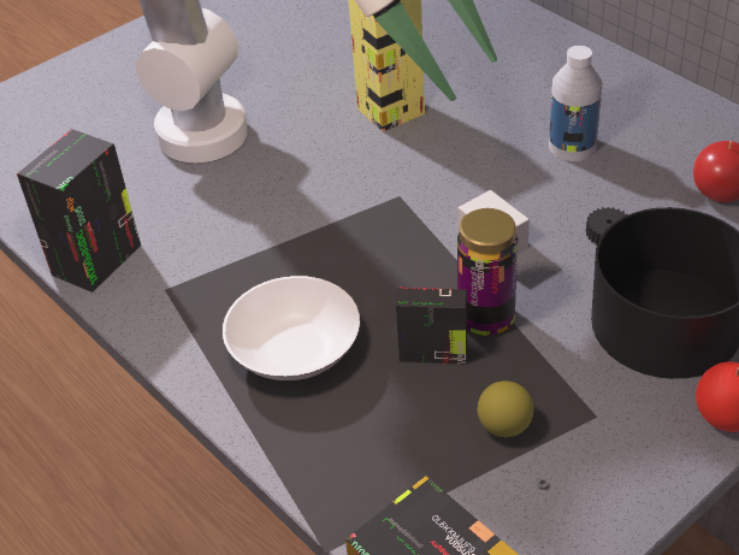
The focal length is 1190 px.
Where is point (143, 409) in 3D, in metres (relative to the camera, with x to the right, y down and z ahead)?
(-0.462, 0.271, 2.442)

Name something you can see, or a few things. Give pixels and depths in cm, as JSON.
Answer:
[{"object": "jar", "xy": [488, 269], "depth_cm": 122.9}, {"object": "ball", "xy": [506, 408], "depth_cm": 116.6}, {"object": "box", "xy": [386, 68], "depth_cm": 151.8}, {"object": "bottle", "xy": [575, 107], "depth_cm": 145.7}]

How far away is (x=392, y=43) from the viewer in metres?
1.500

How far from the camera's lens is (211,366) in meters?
1.299

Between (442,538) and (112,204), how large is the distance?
56.9 centimetres

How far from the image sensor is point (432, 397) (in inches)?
49.12

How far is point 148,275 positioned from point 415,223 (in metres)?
0.326

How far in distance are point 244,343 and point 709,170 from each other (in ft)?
1.921

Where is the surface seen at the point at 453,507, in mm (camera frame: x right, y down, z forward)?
(77, 213, 1095)

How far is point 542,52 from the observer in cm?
169.5

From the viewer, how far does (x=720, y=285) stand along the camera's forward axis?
1.325 meters

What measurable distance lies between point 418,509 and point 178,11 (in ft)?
2.258

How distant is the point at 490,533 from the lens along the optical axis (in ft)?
3.517

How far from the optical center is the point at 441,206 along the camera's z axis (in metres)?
1.467

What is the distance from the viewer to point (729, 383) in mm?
1155
